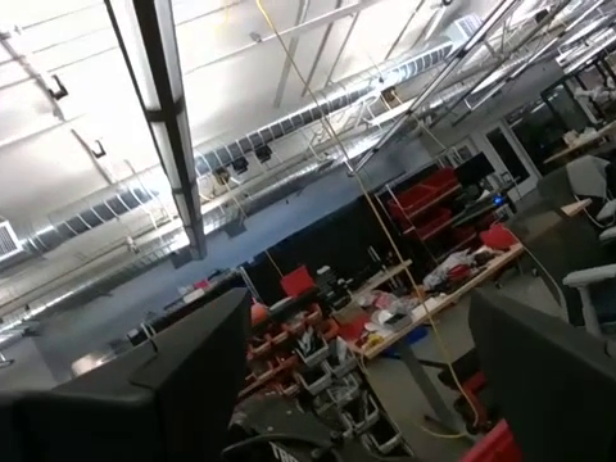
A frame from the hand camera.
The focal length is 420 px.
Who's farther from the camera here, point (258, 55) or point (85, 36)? point (258, 55)
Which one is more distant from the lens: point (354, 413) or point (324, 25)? point (324, 25)
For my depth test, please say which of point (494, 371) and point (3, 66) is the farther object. point (3, 66)
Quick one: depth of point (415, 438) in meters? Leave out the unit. 2.50
